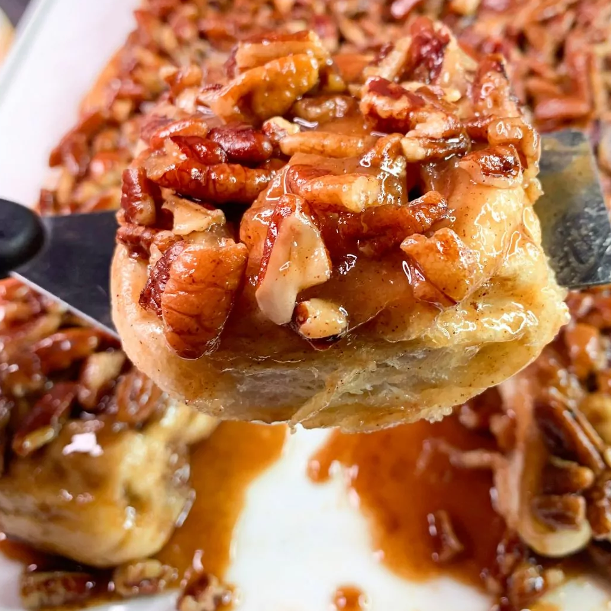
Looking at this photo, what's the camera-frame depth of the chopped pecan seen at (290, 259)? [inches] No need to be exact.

Its depth is about 7in.

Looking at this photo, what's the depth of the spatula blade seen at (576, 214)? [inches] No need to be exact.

Its depth is about 9in.

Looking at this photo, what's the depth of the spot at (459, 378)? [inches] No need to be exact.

Its depth is about 7in.

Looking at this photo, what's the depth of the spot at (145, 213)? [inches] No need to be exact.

Its depth is about 7in.

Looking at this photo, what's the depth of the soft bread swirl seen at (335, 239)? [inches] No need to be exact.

Its depth is about 7in.

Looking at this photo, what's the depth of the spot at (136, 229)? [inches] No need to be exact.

Its depth is about 7in.

